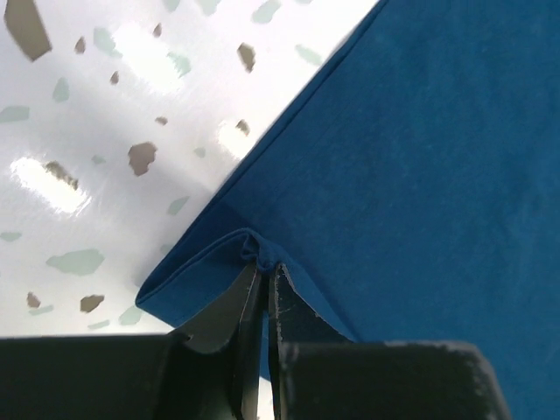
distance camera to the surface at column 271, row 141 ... 184 mm
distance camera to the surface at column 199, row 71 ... 163 mm
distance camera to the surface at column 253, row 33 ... 167 mm
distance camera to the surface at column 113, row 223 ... 169 mm
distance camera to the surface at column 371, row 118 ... 198 mm
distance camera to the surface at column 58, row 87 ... 148 mm
